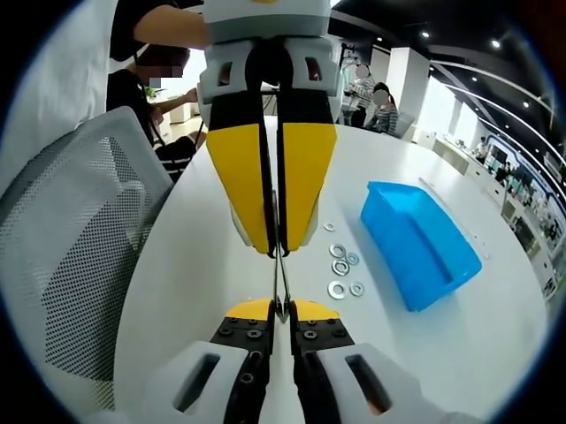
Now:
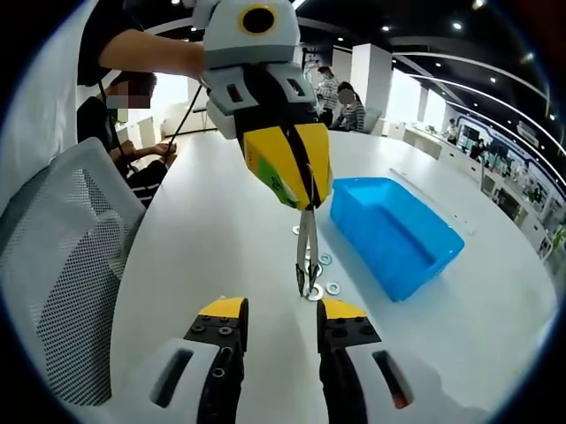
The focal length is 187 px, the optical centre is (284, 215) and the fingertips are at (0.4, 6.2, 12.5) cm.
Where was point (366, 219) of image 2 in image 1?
[395, 225]
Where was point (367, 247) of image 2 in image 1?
[392, 254]
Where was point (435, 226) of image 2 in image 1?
[456, 243]
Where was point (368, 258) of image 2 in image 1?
[392, 264]
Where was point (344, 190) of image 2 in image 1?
[378, 193]
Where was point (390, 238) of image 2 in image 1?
[414, 248]
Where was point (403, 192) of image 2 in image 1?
[432, 203]
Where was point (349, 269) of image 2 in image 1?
[374, 273]
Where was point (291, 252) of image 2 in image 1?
[321, 247]
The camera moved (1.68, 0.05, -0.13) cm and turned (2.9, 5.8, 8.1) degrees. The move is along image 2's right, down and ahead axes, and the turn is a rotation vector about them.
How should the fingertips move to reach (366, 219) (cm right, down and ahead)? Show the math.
Same point in image 1: (395, 225)
Lens distortion: too large to triangulate
Depth ≈ 18.3 cm
Right of the camera ≈ 8.6 cm
Down from the camera ≈ 0.4 cm
From the fingertips = (right, down, depth) − fingertips = (8.6, 0.4, 18.3) − (0.4, 6.2, 12.5) = (8.2, -5.8, 5.8) cm
Between the fingers? no
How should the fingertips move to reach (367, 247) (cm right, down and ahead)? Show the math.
Same point in image 1: (392, 254)
Lens distortion: too large to triangulate
Depth ≈ 18.7 cm
Right of the camera ≈ 9.0 cm
Down from the camera ≈ 3.5 cm
From the fingertips = (right, down, depth) − fingertips = (9.0, 3.5, 18.7) − (0.4, 6.2, 12.5) = (8.6, -2.7, 6.2) cm
Between the fingers? no
